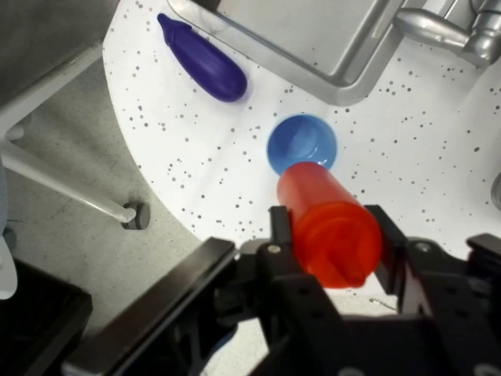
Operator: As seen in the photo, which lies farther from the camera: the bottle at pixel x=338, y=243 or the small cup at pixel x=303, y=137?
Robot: the small cup
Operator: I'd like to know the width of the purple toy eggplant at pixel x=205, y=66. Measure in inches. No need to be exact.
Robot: 1 inch
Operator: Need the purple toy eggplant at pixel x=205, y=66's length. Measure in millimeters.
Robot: 78 millimeters
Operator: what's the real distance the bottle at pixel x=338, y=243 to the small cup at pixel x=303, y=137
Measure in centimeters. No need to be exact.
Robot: 12 centimeters
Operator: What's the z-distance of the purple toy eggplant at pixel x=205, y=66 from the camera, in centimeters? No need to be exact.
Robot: 29 centimeters
